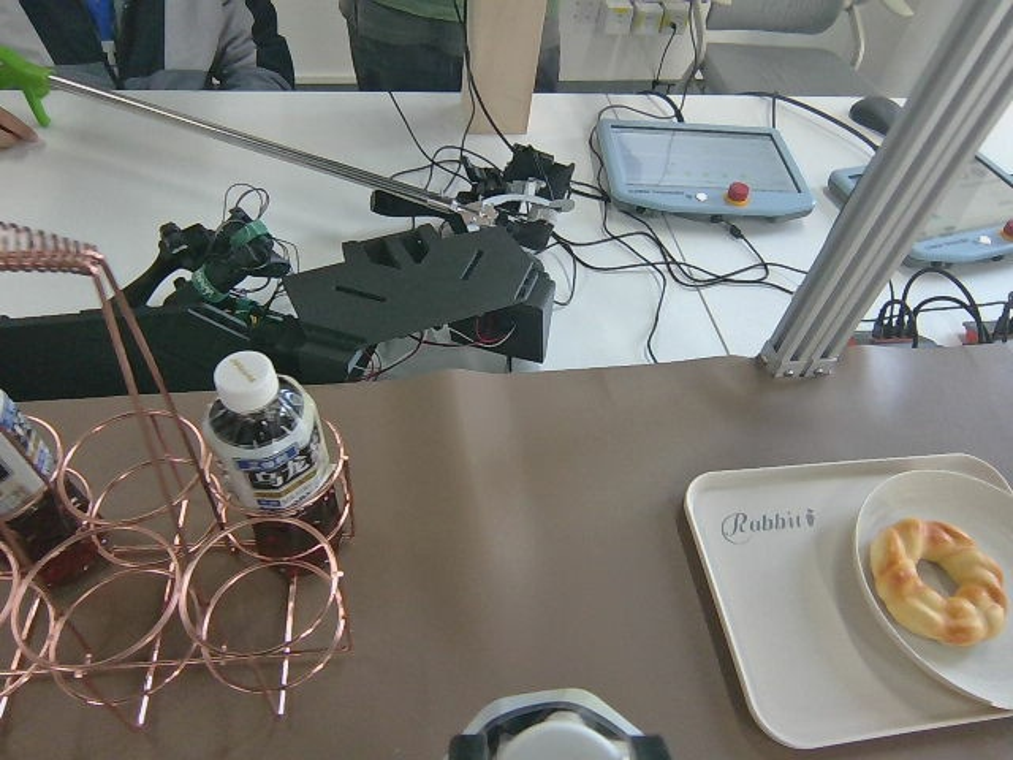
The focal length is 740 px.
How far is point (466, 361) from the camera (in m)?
0.828
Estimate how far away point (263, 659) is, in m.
0.502
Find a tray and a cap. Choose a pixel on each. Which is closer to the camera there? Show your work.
Tray: pixel (825, 680), depth: about 53.4 cm
Cap: pixel (244, 376), depth: about 38.8 cm
Compare the depths: 38.8 < 53.4
Closer: cap
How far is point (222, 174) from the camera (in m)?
0.992
